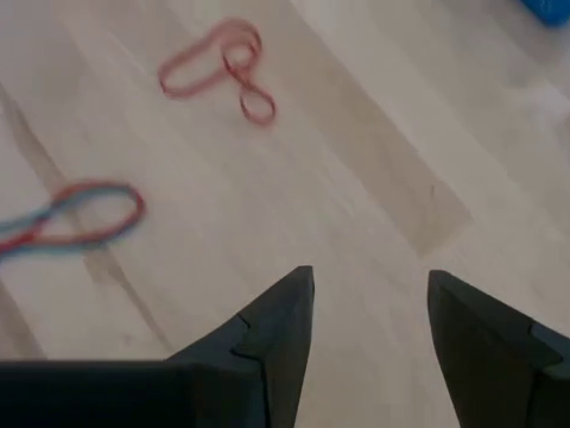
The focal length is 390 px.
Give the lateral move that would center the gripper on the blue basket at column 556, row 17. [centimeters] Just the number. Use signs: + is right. 16.6
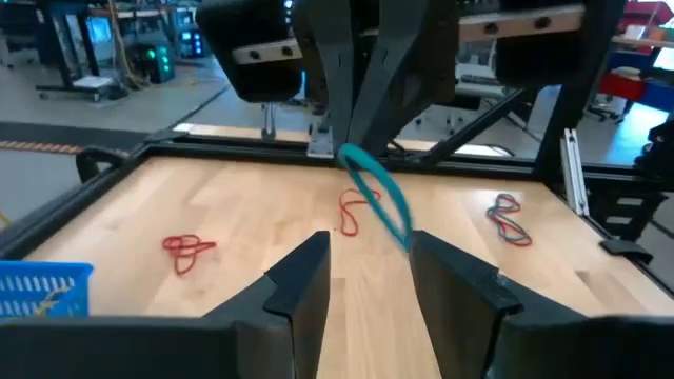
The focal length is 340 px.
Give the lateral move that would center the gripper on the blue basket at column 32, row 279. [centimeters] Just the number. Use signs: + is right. -26.5
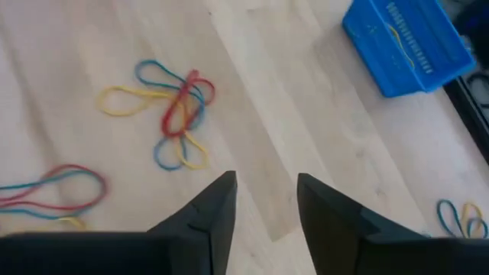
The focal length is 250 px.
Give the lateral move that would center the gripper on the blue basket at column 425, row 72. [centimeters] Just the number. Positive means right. 24.5
